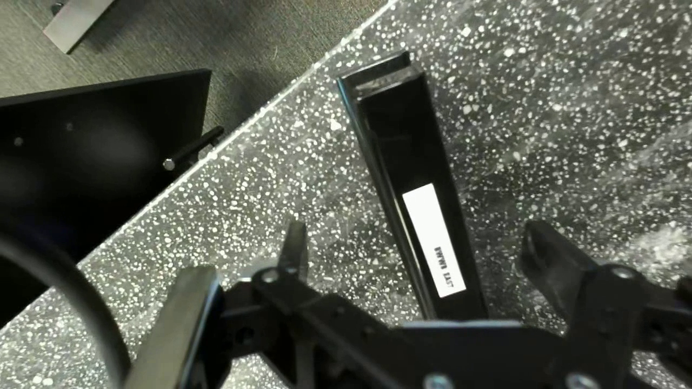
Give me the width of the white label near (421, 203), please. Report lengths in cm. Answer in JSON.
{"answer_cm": 1.3}
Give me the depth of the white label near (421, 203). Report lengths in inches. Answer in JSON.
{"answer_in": 6.7}
